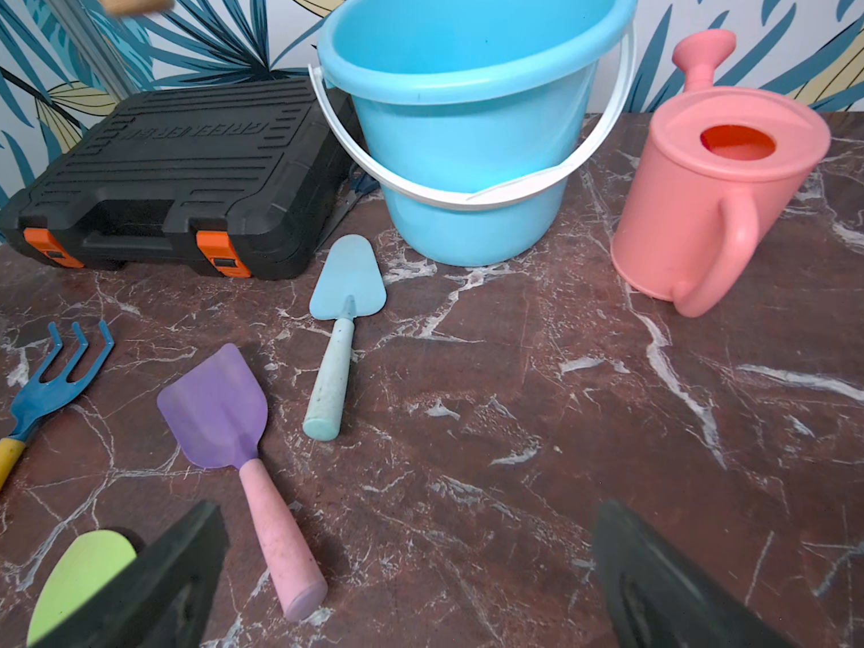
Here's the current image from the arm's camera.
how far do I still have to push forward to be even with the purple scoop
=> approx. 18.5 cm
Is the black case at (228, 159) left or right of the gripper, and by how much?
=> left 19.5 cm
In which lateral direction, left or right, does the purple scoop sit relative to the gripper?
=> left
